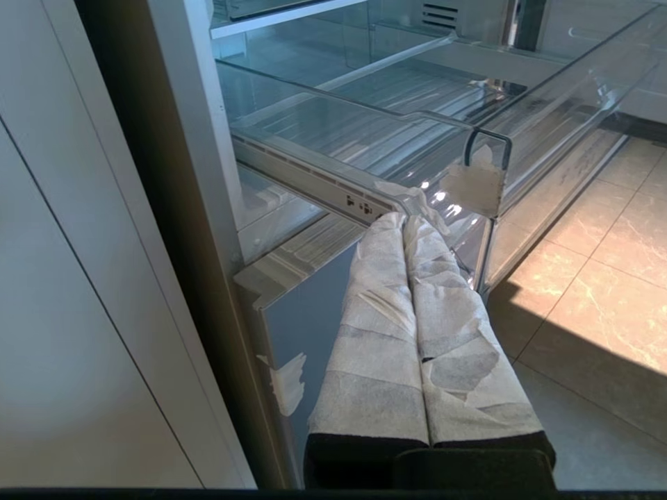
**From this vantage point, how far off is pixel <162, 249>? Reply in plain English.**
The depth is 40.7 centimeters.

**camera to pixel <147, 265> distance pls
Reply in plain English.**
I'd say 40.0 centimeters.

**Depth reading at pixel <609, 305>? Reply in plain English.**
Roughly 142.7 centimeters.

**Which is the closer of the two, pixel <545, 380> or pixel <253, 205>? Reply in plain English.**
The closer one is pixel <253, 205>.

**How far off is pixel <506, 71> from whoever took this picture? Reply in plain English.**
It's 66.1 centimeters away.

